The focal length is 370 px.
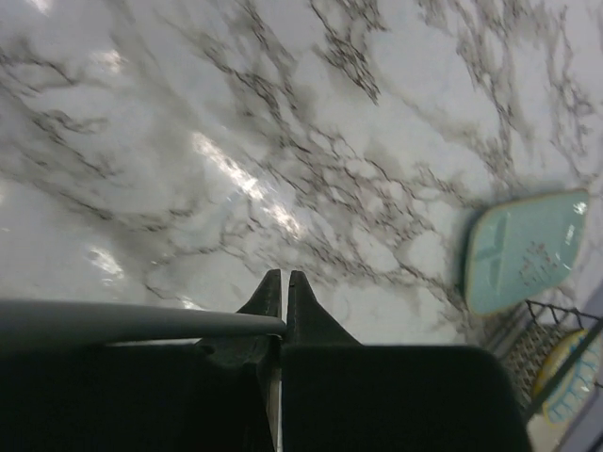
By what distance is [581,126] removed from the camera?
0.465 metres

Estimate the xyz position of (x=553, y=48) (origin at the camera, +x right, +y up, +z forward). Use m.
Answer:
(0.271, 0.195, 0.397)

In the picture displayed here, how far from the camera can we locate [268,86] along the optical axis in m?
0.264

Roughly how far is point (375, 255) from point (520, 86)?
242mm

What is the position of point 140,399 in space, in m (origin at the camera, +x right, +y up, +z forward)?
(-0.014, -0.014, 0.031)

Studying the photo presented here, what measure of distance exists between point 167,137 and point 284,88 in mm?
91

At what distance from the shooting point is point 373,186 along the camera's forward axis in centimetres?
33.5

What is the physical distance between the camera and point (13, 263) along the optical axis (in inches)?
8.76

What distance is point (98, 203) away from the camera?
0.235 meters

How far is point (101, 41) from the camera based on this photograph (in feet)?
0.694

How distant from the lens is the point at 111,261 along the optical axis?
24.8 centimetres

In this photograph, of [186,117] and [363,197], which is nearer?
[186,117]

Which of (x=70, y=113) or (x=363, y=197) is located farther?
(x=363, y=197)

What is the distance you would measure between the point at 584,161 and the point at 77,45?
0.580m

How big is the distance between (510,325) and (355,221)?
0.299 meters

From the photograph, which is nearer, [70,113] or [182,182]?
[70,113]

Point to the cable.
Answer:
(122, 319)

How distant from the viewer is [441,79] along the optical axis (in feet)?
1.102
